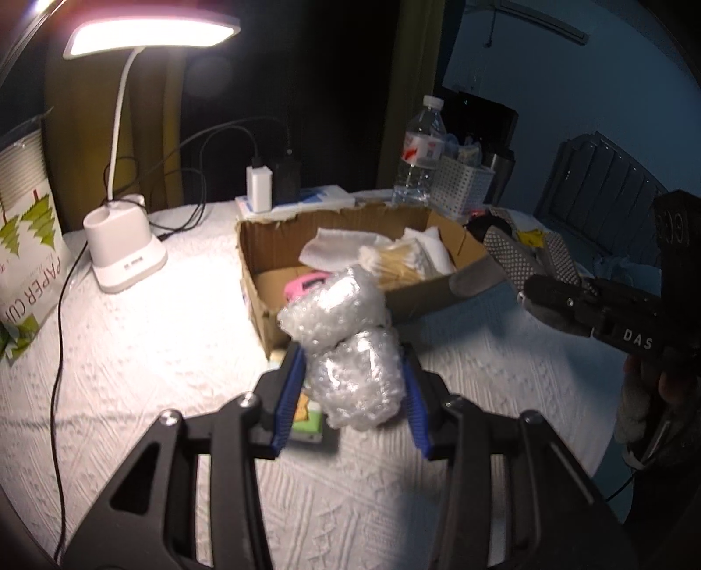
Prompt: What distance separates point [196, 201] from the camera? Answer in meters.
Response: It's about 0.569 m away.

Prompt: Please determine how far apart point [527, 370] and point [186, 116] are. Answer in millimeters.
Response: ~852 mm

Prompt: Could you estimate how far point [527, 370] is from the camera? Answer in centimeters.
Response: I'd say 24.2 cm.

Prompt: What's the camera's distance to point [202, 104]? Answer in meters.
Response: 0.510 m, roughly.

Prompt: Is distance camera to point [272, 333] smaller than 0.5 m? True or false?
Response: true

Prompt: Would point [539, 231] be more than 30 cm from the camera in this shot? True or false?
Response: true

